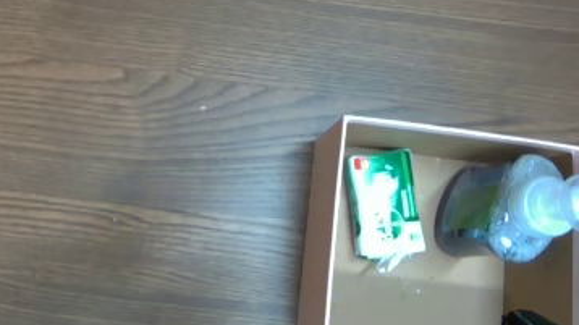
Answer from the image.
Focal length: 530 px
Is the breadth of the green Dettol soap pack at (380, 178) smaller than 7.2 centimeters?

Yes.

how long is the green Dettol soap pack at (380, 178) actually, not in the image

It's about 10.2 centimeters long.

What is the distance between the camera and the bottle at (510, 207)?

That's 37.0 centimeters.

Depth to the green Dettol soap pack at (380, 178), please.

I'd say 44.6 centimeters.

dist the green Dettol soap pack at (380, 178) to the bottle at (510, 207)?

They're about 10.6 centimeters apart.

